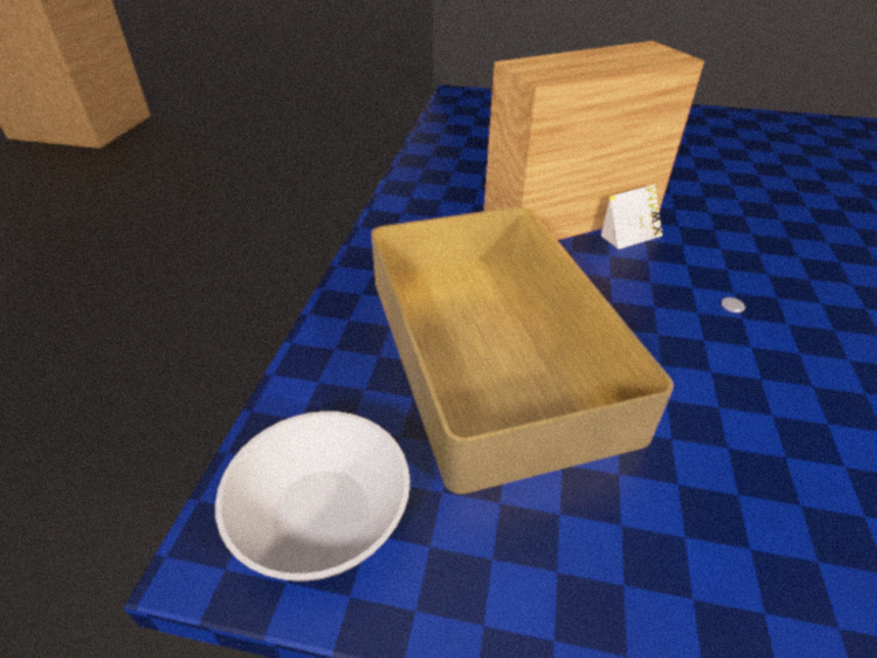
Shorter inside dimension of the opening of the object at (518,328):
0.15 m
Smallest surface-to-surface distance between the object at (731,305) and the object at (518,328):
0.14 m
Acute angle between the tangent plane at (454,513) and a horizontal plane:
0°
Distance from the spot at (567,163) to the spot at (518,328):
0.17 m
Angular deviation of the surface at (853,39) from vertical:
0°
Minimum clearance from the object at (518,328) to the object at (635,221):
0.10 m
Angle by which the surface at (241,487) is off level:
58°
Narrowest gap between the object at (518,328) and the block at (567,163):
0.01 m
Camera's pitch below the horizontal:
42°
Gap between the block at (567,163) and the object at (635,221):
0.01 m
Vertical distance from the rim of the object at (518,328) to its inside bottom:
0.05 m
